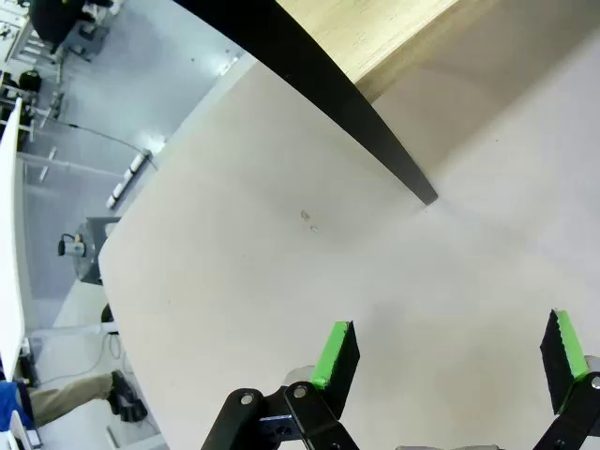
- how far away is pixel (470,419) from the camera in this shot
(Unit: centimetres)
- about 20.1 centimetres
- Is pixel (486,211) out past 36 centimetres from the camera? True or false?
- false
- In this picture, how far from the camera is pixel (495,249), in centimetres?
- about 20.9 centimetres
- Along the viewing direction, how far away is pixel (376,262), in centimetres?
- about 23.9 centimetres
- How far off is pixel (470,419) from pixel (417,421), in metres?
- about 0.039 metres
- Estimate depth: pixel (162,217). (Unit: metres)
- about 0.317 metres
